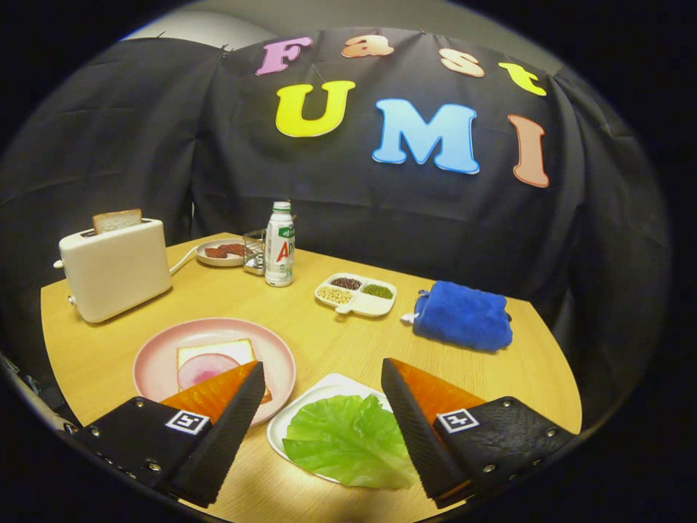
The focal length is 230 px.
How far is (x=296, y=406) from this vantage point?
0.198 metres

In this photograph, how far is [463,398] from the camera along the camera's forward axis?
0.270 feet

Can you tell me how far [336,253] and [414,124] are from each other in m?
0.560

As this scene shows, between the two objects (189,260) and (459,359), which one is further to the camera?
(189,260)

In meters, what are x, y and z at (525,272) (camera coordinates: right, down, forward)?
(0.609, 0.036, 0.624)

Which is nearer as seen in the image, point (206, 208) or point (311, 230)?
point (311, 230)

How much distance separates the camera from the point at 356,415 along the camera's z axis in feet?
0.604

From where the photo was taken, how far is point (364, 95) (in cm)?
59.6

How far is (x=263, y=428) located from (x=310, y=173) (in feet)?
2.553

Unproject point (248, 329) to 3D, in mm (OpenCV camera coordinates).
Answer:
(-143, 113, 303)

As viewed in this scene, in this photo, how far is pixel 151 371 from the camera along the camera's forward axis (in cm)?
17.2

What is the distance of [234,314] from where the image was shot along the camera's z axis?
1.213 ft

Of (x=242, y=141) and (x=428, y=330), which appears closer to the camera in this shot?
(x=428, y=330)

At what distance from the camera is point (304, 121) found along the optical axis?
67.5 cm

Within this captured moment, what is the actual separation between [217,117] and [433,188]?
97.2 cm

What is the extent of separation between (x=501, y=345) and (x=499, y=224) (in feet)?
1.524

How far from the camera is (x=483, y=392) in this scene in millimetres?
233

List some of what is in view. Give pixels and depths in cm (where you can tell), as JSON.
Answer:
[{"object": "toaster", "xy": [115, 270]}, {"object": "pink plate", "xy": [160, 363], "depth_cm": 19.5}, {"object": "bottle", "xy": [279, 245], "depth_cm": 47.3}, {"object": "slice", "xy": [116, 220]}, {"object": "leafy greens", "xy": [349, 442]}]
